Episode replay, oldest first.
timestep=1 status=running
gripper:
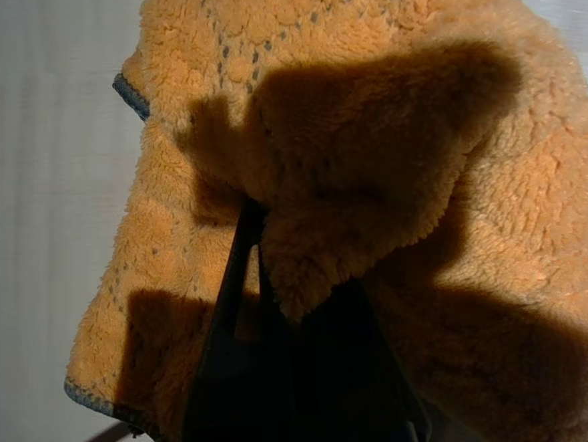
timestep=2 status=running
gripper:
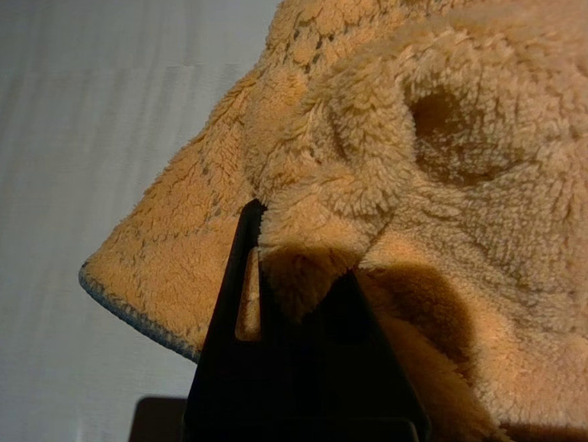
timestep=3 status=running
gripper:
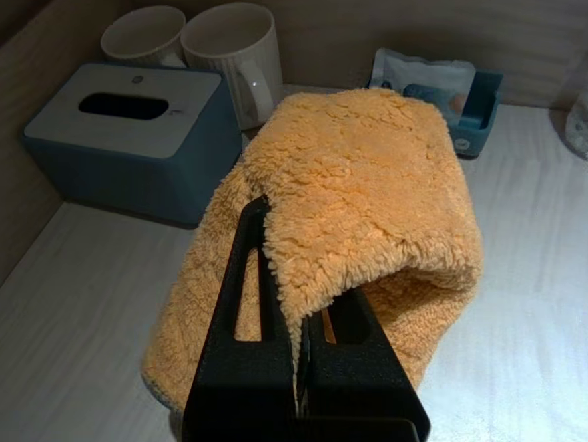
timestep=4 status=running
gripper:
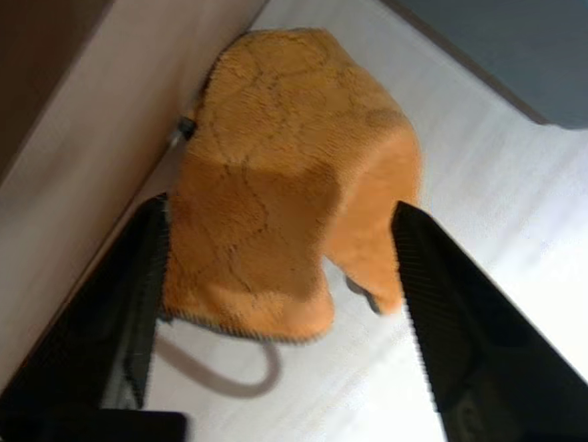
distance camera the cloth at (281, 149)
179 mm.

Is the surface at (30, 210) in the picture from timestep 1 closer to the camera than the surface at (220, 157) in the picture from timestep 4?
Yes.

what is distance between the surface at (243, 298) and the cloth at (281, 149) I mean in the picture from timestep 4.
69 mm.

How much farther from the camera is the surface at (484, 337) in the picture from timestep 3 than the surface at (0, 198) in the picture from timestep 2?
152 mm.

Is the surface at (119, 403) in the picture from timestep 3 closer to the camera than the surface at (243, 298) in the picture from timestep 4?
No.

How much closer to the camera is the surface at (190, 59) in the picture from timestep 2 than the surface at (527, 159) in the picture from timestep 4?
90 mm.

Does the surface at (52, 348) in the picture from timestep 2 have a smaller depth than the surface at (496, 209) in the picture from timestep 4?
Yes.

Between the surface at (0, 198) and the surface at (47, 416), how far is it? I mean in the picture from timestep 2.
86 mm.

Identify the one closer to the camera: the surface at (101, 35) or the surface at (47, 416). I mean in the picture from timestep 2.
The surface at (47, 416).

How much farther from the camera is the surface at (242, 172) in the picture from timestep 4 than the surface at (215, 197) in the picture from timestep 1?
66 mm.

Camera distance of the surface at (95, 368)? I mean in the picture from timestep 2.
138 mm.

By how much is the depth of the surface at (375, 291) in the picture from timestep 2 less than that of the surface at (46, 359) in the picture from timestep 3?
200 mm.

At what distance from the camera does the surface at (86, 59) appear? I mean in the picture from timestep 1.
118 mm.

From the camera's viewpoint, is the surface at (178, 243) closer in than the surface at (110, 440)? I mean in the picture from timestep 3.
No.

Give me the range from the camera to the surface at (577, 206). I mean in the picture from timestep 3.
371 mm.

